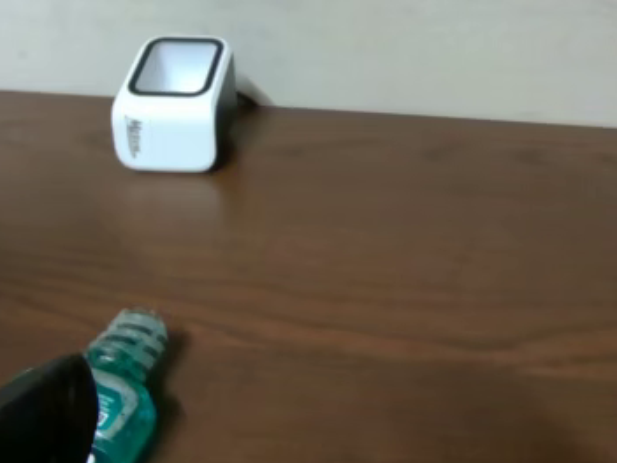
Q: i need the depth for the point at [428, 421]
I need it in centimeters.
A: 28.7 centimeters
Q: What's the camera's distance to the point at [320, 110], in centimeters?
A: 60.4 centimeters
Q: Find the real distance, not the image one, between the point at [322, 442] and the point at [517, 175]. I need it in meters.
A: 0.306 meters
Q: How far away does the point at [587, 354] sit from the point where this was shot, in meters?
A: 0.316 meters
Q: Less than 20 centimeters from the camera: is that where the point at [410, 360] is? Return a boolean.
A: False
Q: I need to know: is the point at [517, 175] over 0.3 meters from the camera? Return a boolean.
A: True
